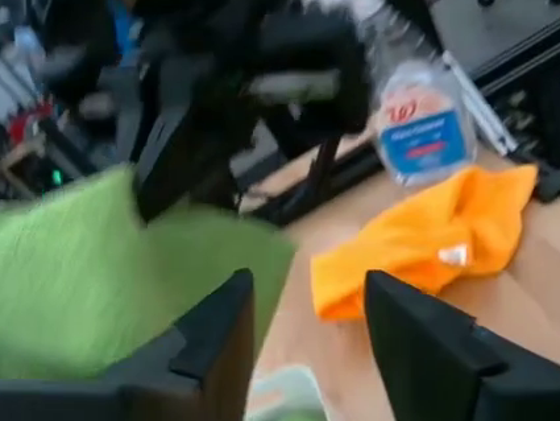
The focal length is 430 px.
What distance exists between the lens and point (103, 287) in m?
0.156

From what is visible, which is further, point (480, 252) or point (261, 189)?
point (261, 189)

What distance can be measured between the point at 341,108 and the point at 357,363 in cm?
30.5

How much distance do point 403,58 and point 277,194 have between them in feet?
1.036

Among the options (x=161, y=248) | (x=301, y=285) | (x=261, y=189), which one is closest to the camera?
(x=161, y=248)

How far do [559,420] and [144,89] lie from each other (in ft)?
0.687

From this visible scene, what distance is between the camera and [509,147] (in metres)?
0.522

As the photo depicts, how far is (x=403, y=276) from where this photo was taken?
406 mm

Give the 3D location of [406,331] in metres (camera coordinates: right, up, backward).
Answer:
(0.024, -0.023, -0.081)

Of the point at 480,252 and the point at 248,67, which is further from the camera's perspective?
the point at 480,252

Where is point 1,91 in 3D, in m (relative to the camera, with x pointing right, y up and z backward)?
(-2.610, 1.111, -3.978)

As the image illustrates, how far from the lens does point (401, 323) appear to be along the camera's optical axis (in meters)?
0.083

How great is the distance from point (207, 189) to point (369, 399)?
0.273 m

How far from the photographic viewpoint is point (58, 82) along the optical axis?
0.748ft

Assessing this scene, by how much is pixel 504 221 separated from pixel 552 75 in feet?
1.019

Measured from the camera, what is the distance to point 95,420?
34 millimetres

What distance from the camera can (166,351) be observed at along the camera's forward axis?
64 mm

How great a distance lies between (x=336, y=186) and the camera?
2.181 feet

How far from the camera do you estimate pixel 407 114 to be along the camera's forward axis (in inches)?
20.56

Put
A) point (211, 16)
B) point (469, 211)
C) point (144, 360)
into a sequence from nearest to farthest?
point (144, 360), point (211, 16), point (469, 211)

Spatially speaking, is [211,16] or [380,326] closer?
[380,326]

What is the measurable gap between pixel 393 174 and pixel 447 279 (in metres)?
0.211

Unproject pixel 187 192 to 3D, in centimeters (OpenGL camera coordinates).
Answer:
(-4.4, 0.9, -20.6)
